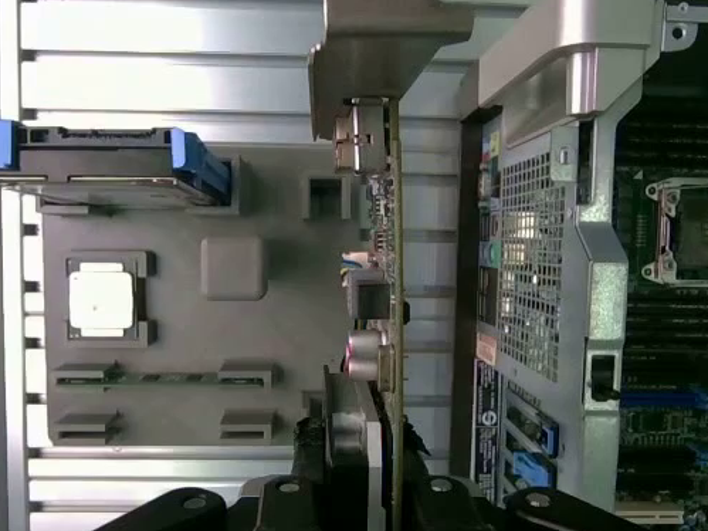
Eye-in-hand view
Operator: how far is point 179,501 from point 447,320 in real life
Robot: approx. 12.7 inches
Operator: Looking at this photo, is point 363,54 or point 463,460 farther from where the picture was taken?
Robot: point 463,460
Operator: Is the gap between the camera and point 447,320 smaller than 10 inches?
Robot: no
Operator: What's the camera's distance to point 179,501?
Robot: approx. 3.8 inches
